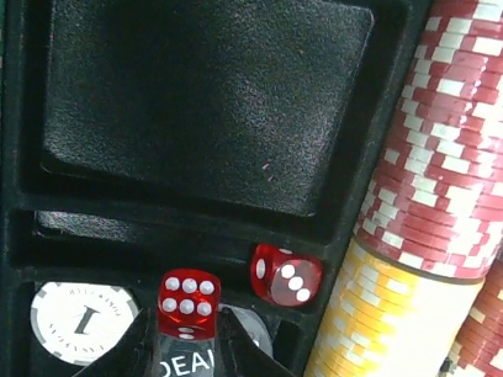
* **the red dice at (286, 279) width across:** 2.2cm
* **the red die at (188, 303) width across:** 1.7cm
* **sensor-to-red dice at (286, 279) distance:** 15.0cm
